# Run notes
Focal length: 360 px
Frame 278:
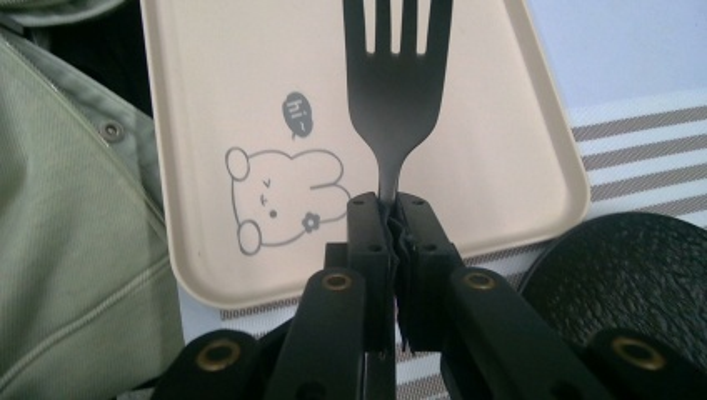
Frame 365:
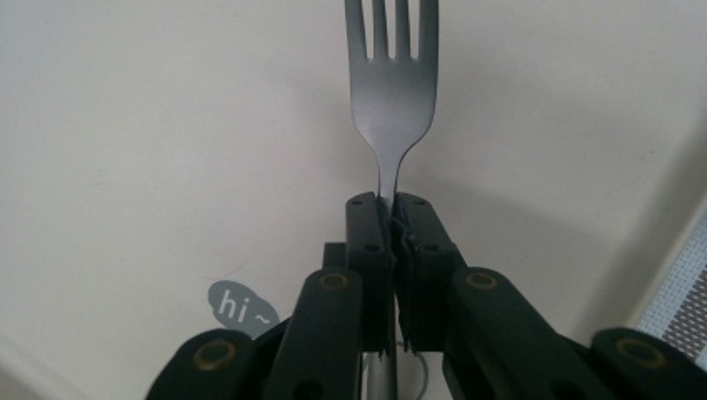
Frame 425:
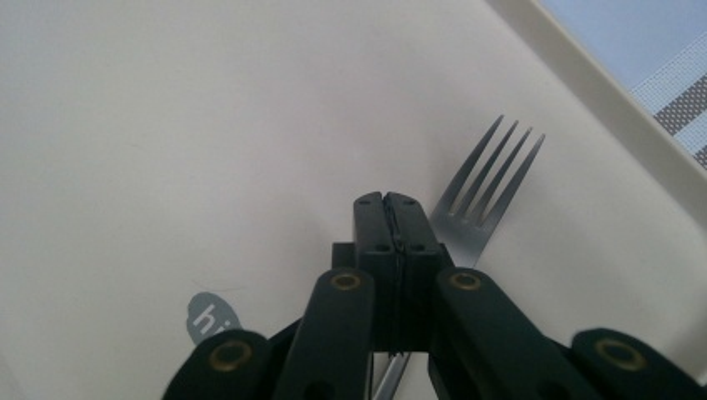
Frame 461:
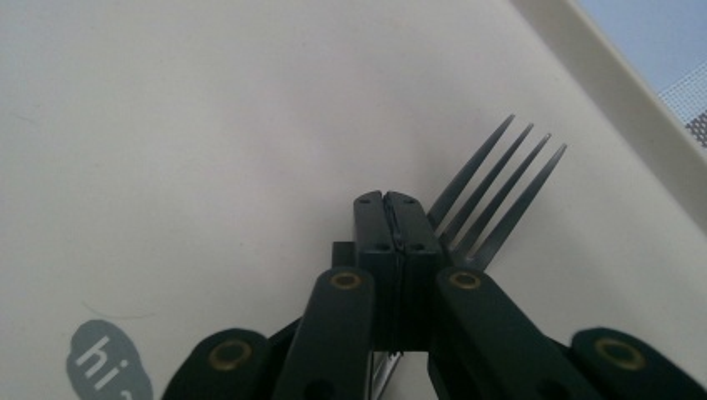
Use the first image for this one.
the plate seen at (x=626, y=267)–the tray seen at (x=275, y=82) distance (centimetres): 25.9
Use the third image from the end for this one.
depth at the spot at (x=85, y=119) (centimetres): 15.9
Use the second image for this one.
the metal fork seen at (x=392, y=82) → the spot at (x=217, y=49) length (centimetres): 9.9
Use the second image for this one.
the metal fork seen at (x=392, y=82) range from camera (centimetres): 8.2
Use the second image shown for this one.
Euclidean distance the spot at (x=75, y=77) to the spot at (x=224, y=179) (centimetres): 8.6
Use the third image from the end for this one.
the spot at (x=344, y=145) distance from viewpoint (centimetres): 13.9
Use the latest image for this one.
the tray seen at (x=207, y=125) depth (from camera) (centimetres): 12.0
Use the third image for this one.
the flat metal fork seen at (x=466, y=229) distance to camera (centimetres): 14.4
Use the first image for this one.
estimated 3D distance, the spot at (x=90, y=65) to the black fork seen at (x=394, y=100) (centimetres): 29.3
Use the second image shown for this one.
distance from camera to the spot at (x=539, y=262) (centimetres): 12.6
